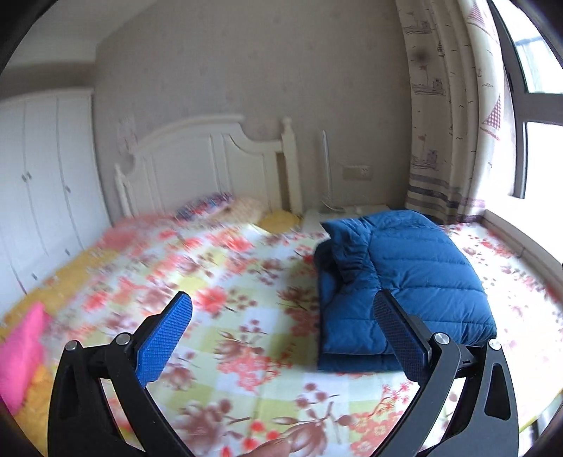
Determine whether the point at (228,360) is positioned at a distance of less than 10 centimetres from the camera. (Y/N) N
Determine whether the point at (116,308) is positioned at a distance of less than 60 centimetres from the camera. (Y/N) Y
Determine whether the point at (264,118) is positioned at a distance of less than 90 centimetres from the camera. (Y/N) N
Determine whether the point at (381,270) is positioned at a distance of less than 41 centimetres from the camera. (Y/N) Y
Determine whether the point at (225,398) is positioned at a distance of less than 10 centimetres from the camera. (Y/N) N
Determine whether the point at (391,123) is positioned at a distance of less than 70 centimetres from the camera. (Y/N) N
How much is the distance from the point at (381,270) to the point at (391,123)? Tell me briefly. I get 116.8 centimetres.
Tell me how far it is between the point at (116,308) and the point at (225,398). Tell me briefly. Just about 28.8 centimetres.
